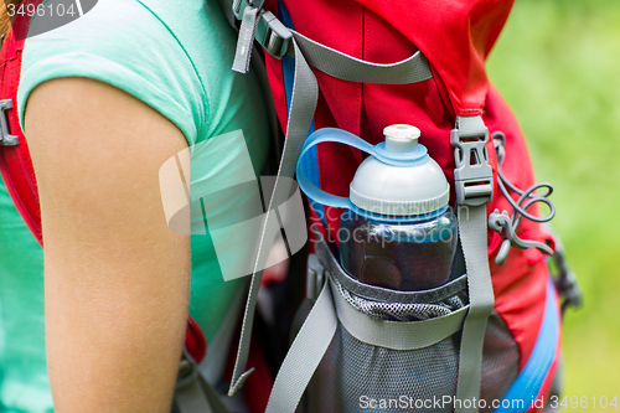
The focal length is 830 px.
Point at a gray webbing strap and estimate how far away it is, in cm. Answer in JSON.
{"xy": [278, 194], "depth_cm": 56.5}
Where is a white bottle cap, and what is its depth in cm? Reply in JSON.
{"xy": [399, 180], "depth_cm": 52.9}
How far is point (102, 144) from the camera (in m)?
0.48
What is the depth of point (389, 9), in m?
0.51
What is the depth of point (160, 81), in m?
0.50
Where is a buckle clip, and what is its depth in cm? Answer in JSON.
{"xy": [471, 168], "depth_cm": 54.9}
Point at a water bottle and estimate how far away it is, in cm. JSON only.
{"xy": [392, 212], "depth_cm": 53.1}
